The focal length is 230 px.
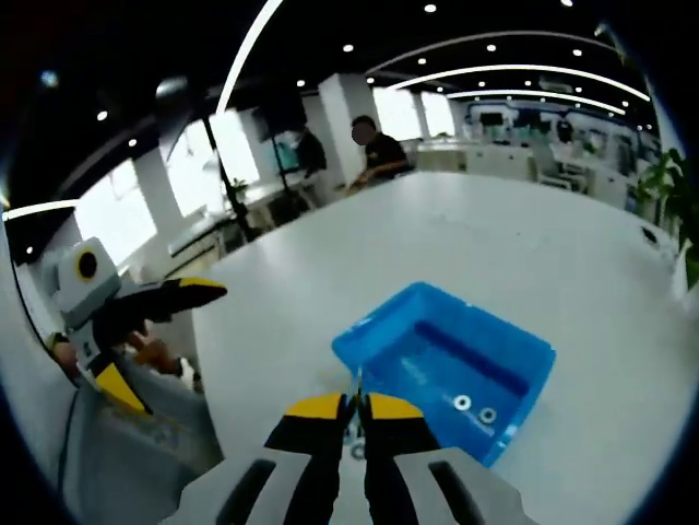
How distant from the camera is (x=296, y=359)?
268 millimetres

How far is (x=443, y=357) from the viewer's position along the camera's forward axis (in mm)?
218

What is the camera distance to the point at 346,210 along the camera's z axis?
2.459 ft

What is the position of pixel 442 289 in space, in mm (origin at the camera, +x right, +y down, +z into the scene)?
(129, 14, 311)

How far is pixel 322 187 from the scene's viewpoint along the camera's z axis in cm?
219.2

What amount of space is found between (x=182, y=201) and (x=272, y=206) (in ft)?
6.728

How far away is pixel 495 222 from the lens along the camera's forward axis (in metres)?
0.445

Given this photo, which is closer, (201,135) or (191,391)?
(191,391)

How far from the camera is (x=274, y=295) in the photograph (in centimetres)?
40.5

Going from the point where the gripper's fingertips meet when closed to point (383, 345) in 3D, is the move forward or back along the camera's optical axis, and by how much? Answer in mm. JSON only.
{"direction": "forward", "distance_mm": 119}

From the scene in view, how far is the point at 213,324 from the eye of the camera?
374mm

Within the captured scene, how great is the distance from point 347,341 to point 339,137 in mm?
3955

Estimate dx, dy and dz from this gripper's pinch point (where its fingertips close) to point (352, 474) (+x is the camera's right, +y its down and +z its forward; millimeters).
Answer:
(-4, 100, 16)

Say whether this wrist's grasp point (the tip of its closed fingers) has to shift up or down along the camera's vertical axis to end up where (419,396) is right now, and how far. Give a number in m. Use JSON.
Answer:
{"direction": "down", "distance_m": 0.047}

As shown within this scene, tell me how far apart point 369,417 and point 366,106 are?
4.128 metres

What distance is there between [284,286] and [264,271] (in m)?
0.110

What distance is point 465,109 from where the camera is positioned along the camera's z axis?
4152mm

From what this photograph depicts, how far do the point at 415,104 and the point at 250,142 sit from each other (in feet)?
12.480

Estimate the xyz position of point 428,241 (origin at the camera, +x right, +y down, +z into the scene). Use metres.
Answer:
(0.152, -0.076, 0.438)

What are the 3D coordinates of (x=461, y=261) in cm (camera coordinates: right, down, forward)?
(18.2, -2.9, 35.5)

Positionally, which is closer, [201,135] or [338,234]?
[338,234]

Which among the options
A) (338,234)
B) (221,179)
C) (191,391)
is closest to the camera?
(191,391)

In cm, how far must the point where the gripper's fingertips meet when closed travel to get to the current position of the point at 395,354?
12.2

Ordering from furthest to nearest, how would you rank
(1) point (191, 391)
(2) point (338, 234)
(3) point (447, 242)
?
(2) point (338, 234) → (3) point (447, 242) → (1) point (191, 391)

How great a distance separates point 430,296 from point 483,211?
0.417 m

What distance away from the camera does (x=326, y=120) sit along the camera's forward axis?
3.649 m

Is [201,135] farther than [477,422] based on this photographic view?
Yes
